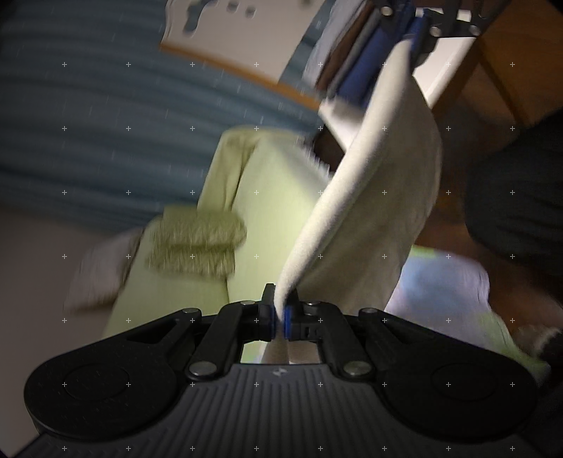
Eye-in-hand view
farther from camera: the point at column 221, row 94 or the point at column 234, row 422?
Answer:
The point at column 221, row 94
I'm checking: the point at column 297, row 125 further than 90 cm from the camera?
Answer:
Yep
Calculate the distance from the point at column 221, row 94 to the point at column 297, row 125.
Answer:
45.0 cm
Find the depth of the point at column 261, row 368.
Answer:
6.1 cm
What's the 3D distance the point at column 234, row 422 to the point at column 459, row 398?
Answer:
5.1 cm
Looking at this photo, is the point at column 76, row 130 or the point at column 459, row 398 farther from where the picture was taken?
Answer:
The point at column 76, row 130
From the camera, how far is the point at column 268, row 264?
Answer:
82.3 cm
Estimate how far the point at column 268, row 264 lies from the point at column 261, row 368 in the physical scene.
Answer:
76.6 cm
